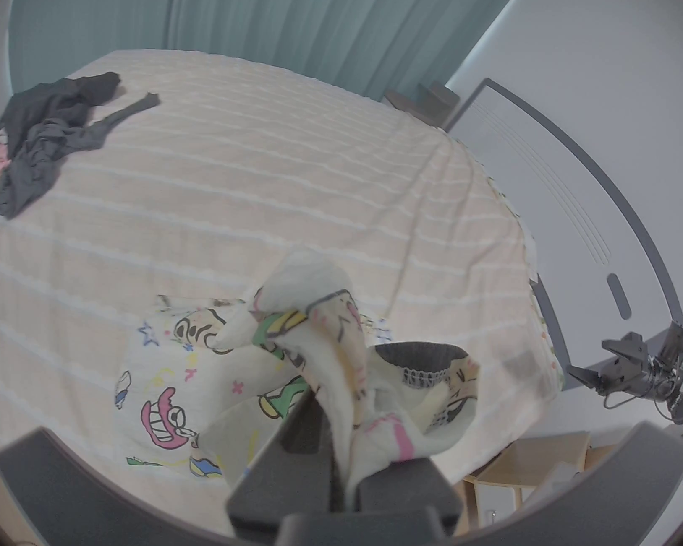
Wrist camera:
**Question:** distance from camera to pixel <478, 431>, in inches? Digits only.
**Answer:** 11.6

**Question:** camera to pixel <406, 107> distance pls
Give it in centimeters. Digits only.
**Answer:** 112.0

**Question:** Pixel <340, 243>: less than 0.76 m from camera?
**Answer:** yes

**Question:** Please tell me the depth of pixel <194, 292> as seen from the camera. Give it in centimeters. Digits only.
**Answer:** 23.9

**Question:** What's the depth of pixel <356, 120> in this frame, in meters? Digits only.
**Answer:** 0.695

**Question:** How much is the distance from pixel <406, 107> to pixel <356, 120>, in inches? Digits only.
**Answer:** 28.8

